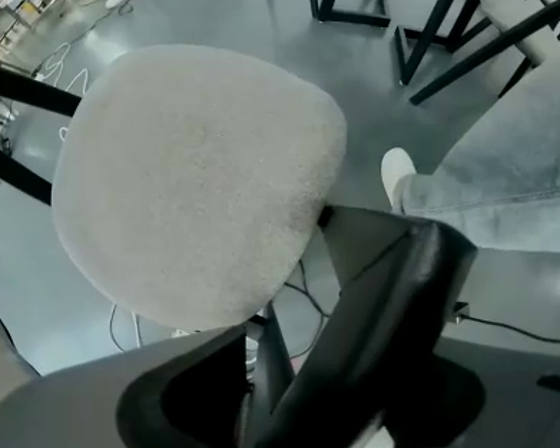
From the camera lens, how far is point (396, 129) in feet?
2.17

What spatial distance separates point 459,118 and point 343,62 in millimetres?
522

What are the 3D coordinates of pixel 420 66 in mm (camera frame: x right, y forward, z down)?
(574, 662, -661)

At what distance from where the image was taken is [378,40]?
0.69 metres

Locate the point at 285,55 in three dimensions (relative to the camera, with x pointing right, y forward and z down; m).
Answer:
(0.011, 0.710, -0.660)

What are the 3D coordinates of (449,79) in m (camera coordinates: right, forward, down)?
(0.515, 0.470, -0.450)

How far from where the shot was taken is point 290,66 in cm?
70.5

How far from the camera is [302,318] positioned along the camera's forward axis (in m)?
0.70

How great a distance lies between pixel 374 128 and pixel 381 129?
0.088 ft

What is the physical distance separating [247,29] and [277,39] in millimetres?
155

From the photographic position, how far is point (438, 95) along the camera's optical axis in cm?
65.3

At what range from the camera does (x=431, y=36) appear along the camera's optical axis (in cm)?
43.6

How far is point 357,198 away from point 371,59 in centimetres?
58.9

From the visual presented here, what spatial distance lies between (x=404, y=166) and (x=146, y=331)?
102.5cm

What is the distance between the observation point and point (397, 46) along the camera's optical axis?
666 mm

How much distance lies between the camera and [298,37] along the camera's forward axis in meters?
0.71

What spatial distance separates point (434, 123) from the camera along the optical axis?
651mm

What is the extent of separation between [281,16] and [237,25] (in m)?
0.20
